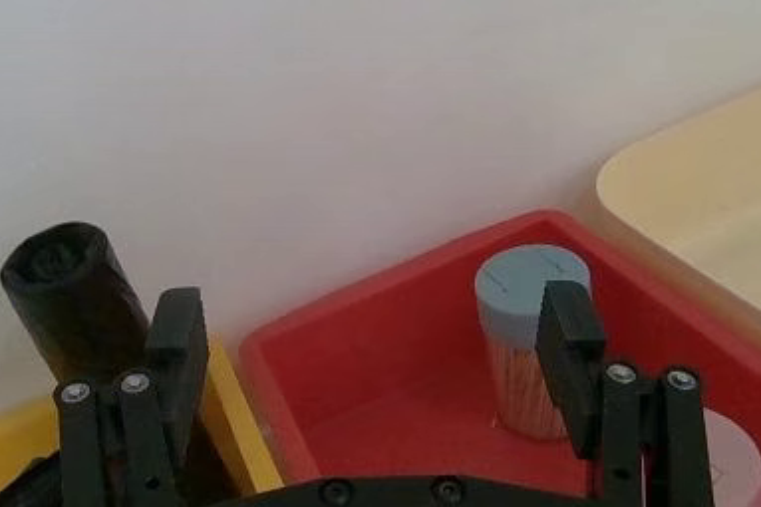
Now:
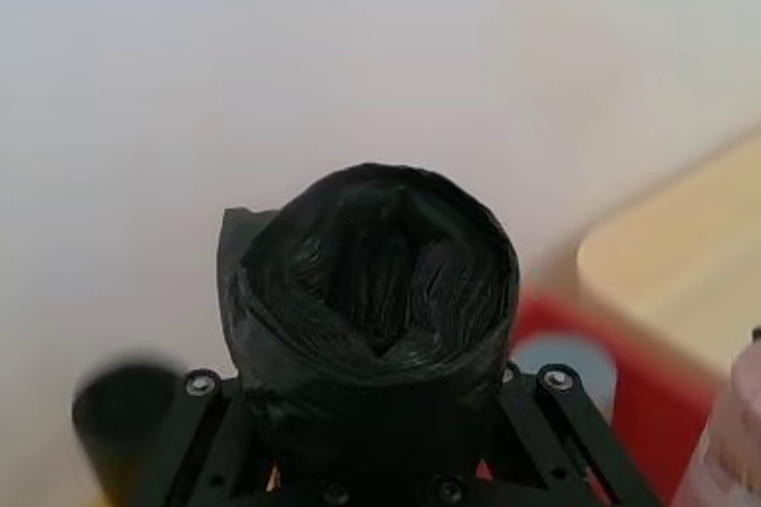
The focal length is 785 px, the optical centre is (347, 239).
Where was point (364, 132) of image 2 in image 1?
[324, 30]
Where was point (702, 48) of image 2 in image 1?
out of view
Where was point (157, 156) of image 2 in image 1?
[97, 47]
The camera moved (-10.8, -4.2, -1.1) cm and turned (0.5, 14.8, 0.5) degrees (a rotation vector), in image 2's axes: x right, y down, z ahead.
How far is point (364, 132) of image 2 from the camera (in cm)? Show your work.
Match in image 1: (324, 30)
Lens distortion: small
With the camera's turn undone = (324, 30) rotated by (-0.5, -14.8, -0.5) degrees = (113, 30)
Disparity in x = 113 - 364 = -251 px
Pixels from centre = 113 - 347 = -234 px
Depth = (focal length * move right - pixels from centre * move ahead) / disparity = (785 * (-10.8) - (-234) * (-1.1)) / (-251) = (-8478 - 257.4) / (-251) = -8735.4 / (-251) = 34.8 cm
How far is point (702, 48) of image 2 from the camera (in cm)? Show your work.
Match in image 1: out of view, so can't triangulate
Depth by eye ~ 47.3 cm
